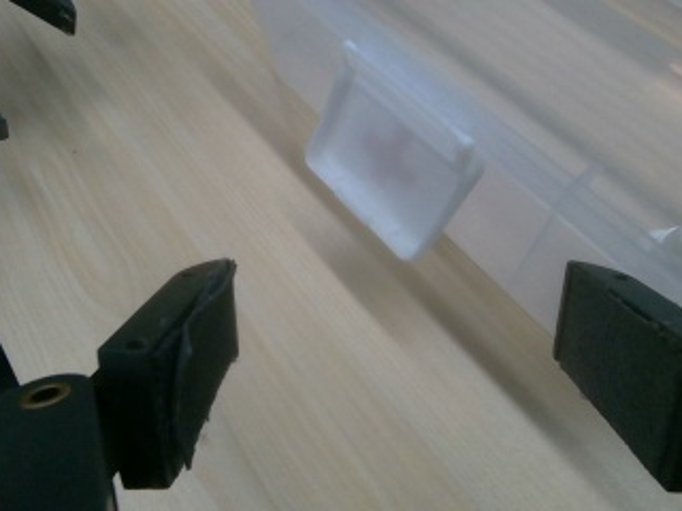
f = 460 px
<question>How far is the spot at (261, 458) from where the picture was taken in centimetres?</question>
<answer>21.0 centimeters.</answer>
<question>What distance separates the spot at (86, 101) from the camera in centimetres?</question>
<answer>30.4 centimeters.</answer>
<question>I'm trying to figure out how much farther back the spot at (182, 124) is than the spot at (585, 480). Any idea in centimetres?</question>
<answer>9.7 centimeters.</answer>
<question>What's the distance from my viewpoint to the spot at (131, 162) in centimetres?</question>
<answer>28.1 centimeters.</answer>
